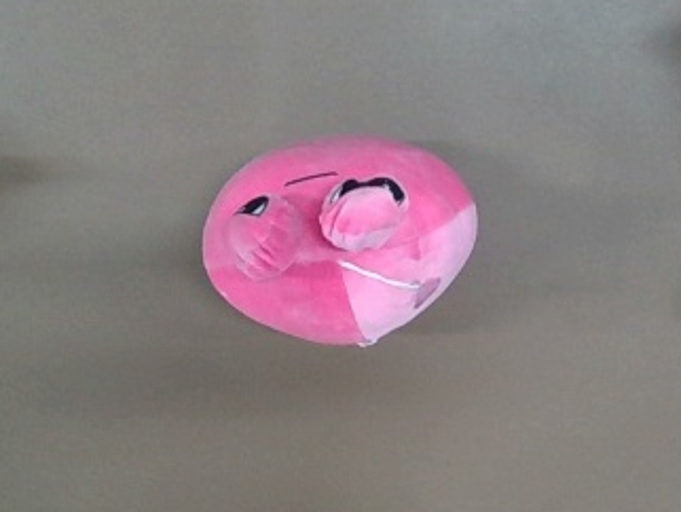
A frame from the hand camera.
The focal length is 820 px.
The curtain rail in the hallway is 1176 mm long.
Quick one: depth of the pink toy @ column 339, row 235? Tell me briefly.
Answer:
Maybe 46.6cm.
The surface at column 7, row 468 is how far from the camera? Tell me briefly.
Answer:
73.8cm, roughly.
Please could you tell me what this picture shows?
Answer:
The picture shows a soft, rounded pink toy with two puffy bumps and a paler pink section, lying alone on a plain greyish surface.
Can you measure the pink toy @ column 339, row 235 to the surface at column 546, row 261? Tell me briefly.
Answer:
Best guess: 24.2cm.
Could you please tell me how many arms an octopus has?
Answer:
An octopus has eight arms.
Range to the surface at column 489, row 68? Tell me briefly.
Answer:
Around 62.0cm.
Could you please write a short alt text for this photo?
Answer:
A rounded pink plush toy with stitched black and white details, seen against a plain background.
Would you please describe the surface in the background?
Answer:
It is a plain, greyish-brown surface with some soft shadows.
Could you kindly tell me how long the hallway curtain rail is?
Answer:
The hallway curtain rail is 1176 mm long.
